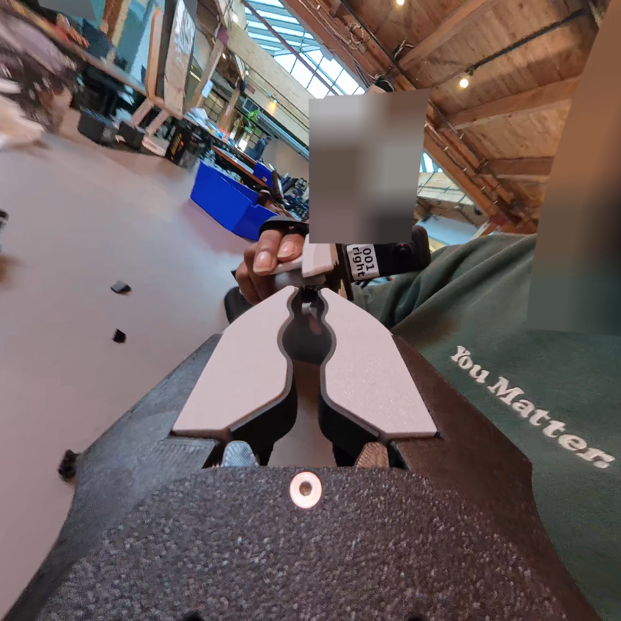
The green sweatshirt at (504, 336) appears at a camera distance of 22.9 centimetres.
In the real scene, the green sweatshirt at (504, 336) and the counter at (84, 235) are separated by 44.3 centimetres, point to point.
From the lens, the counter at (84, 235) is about 29.4 centimetres away.
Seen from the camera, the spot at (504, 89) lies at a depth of 332.1 centimetres.
